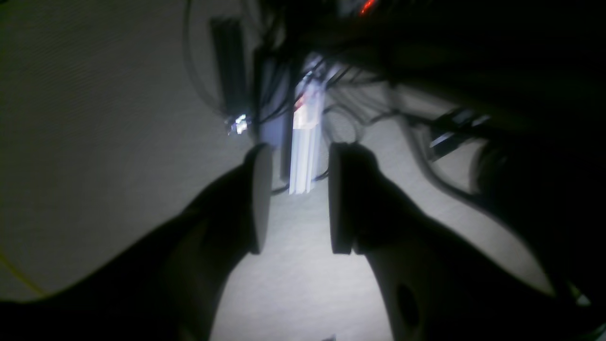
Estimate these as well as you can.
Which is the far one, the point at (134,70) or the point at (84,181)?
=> The point at (84,181).
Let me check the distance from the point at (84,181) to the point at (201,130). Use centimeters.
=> 33.3 centimetres.
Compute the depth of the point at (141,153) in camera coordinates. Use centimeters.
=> 65.3 centimetres.
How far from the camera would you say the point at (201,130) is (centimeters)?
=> 65.5 centimetres.
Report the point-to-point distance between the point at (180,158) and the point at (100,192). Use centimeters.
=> 23.3 centimetres.
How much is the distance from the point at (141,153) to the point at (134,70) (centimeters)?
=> 20.2 centimetres.
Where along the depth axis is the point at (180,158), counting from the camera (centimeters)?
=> 67.8 centimetres.
